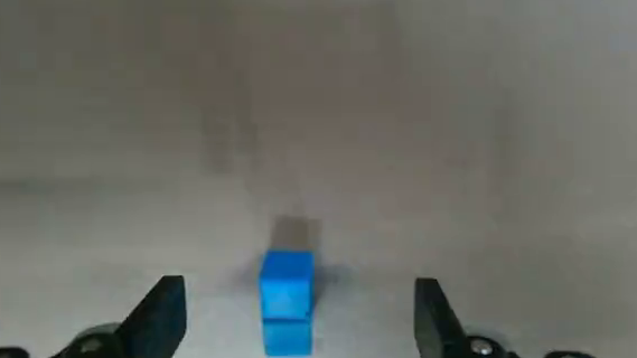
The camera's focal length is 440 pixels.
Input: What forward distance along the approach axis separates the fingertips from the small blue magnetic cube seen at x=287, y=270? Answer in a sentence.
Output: The forward distance from the fingertips along the gripper's axis to the small blue magnetic cube seen at x=287, y=270 is 18 millimetres.
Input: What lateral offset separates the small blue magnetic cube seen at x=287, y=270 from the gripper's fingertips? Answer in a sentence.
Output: Relative to the jaws, the side-to-side position of the small blue magnetic cube seen at x=287, y=270 is 7 millimetres to the left.
